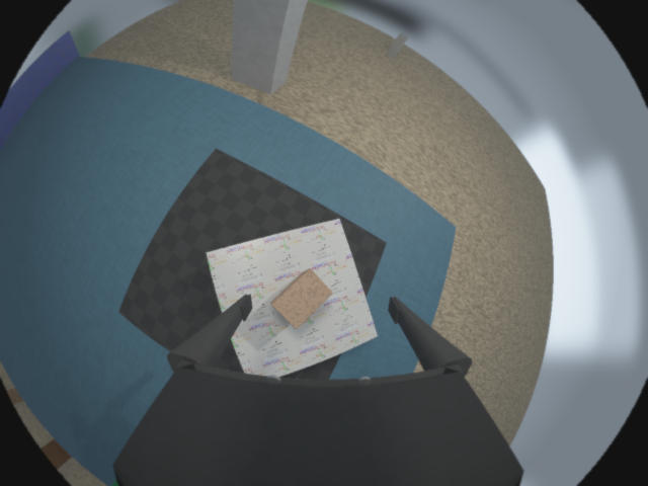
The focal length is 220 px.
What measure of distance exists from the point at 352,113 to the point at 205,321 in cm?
188.7

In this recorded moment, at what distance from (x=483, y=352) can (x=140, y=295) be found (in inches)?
96.35

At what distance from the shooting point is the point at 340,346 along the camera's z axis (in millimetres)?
281

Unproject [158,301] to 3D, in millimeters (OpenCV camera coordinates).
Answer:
(-260, 92, 265)

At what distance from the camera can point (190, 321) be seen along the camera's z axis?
276 mm

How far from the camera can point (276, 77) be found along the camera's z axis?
132.8 cm

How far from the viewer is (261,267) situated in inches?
10.88

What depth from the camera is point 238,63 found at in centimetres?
121.5

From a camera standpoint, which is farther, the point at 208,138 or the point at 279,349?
the point at 208,138

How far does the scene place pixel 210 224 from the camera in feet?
1.039

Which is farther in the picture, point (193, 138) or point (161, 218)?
point (193, 138)

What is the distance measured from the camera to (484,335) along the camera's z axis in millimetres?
1568

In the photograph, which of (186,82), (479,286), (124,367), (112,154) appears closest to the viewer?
(124,367)

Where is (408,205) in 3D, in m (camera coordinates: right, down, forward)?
(0.181, -0.081, 0.439)

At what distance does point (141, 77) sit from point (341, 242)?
0.700 metres

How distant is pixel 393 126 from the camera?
1757 mm

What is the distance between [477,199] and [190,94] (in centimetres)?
250.9
